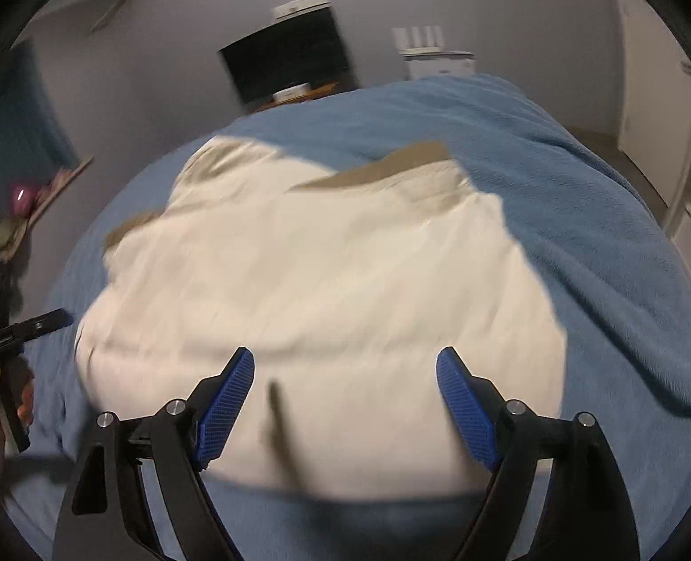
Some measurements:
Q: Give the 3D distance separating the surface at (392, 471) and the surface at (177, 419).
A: 12.6 cm
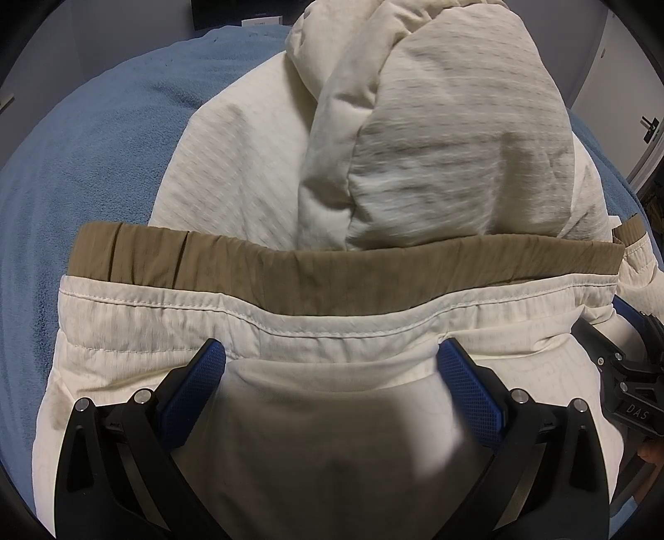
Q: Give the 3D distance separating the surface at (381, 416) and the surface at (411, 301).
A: 5.4 cm
